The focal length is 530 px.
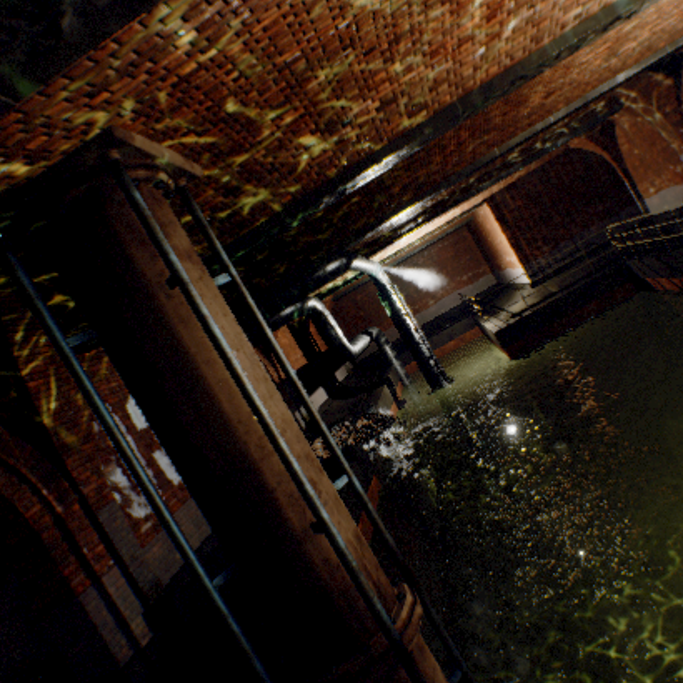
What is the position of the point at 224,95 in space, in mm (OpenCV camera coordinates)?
(-897, -1899, 4170)

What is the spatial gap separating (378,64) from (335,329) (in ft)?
38.8

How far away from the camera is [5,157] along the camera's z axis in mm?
3239

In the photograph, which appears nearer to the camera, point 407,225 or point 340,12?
point 340,12

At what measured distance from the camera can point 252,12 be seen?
10.6 feet

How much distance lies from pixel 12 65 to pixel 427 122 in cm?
502

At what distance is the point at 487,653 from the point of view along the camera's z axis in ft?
36.7

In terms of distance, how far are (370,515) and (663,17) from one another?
32.8 feet

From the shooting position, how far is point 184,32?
3.00 meters

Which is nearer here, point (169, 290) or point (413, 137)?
point (169, 290)

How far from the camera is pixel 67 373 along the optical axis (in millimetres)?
7609

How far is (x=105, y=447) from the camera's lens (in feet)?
29.1

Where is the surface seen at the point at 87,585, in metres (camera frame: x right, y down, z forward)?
(-3.35, 3.23, 7.28)

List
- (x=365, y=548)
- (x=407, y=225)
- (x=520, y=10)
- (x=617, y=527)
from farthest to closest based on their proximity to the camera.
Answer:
(x=407, y=225), (x=617, y=527), (x=520, y=10), (x=365, y=548)

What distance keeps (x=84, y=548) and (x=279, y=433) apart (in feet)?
16.4

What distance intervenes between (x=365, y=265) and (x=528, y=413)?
436 inches

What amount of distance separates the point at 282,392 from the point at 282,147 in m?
12.2

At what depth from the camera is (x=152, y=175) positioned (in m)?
4.27

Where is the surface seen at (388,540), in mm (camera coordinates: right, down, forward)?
(453, 1859, 4969)

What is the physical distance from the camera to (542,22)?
18.4 ft

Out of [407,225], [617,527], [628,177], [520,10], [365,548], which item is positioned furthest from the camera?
[628,177]

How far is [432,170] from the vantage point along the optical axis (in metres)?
10.5
